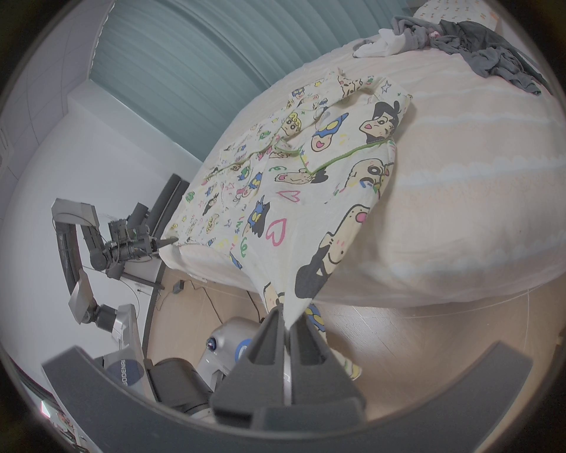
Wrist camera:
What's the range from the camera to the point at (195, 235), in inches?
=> Depth: 13.4 in.
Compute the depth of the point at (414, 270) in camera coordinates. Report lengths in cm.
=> 9.3 cm from the camera.
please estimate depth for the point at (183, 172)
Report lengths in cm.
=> 205.4 cm, roughly.
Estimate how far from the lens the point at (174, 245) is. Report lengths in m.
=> 0.445 m, roughly.
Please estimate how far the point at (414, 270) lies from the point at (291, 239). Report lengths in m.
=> About 0.101 m, straight-line.
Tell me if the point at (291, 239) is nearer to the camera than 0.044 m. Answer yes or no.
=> no
